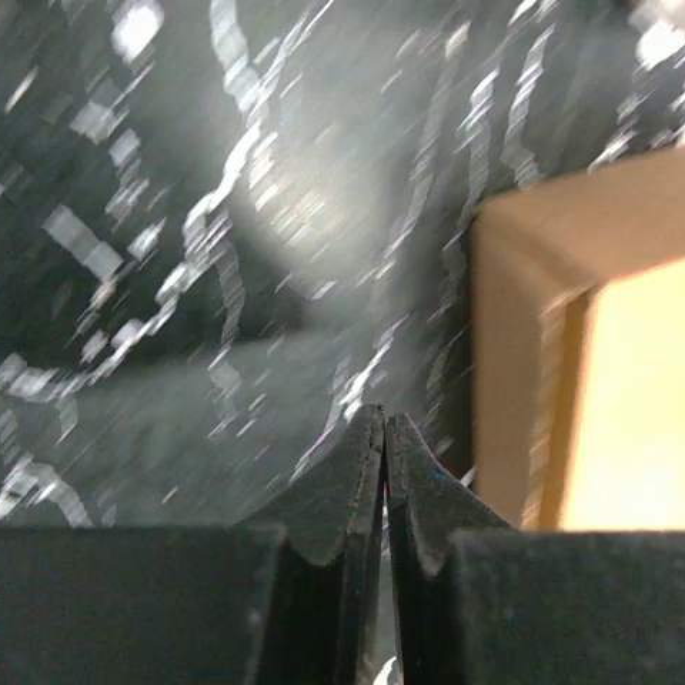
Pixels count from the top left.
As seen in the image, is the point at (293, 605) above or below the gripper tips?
below
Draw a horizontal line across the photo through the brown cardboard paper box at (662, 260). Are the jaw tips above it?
no
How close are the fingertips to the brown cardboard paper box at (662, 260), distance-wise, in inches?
3.0 in
